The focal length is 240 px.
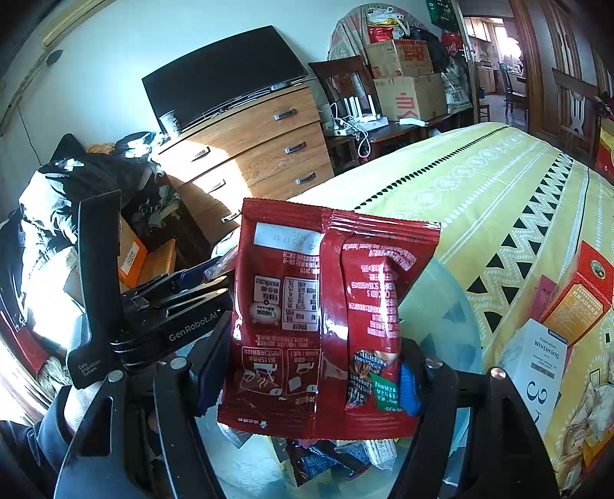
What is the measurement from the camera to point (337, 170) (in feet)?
4.37

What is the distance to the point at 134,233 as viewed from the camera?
0.83 meters

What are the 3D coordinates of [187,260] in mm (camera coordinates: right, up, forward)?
(-582, -21, 1052)

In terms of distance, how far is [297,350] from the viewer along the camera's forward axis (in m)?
0.09

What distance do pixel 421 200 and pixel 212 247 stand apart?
1.01 metres

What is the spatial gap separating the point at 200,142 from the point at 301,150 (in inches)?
19.31

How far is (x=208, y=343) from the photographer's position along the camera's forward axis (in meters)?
0.08

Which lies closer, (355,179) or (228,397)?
(228,397)

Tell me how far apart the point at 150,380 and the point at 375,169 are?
0.68 metres

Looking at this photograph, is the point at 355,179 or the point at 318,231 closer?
the point at 318,231

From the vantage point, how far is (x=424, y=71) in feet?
3.52

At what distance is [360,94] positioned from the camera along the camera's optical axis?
4.370 feet

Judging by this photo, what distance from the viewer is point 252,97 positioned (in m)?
0.93

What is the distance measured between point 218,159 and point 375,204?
0.77 metres

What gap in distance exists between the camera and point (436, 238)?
97 millimetres

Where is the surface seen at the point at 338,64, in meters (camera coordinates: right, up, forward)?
(0.215, 1.280, 1.179)

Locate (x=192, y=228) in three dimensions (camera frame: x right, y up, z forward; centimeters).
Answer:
(-57.7, 13.7, 108.4)

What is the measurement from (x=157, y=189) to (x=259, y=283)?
1.13 m

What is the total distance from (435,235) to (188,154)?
1057 millimetres

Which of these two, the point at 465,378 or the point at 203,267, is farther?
the point at 203,267

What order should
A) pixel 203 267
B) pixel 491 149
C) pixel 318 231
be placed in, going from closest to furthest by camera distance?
pixel 318 231
pixel 203 267
pixel 491 149

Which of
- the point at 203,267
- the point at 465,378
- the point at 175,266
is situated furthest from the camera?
the point at 175,266

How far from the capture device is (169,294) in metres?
0.19
